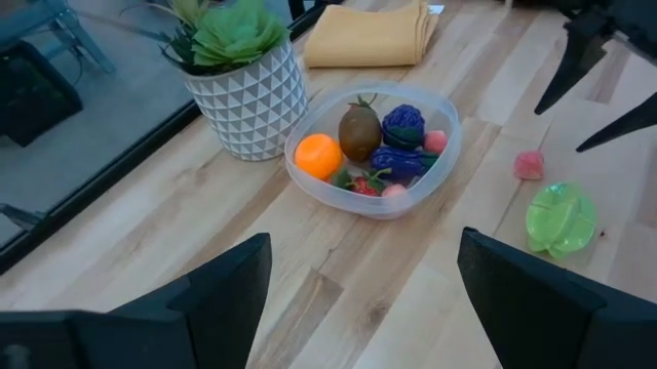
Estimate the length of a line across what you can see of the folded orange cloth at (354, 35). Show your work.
True size ~ 19.8 cm
Endpoints: (308, 37), (433, 32)
Size in the image = sqrt((433 - 308)**2 + (37 - 32)**2) = 125 px
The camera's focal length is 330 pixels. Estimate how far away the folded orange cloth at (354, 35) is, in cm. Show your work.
Depth = focal length * true size / size in the image = 330 * 19.8 / 125 = 52.3 cm
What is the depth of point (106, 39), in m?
3.09
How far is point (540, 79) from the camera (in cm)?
42.8
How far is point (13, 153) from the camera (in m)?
2.20
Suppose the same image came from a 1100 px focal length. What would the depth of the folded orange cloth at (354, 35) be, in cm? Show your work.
Depth = focal length * true size / size in the image = 1100 * 19.8 / 125 = 174.2 cm
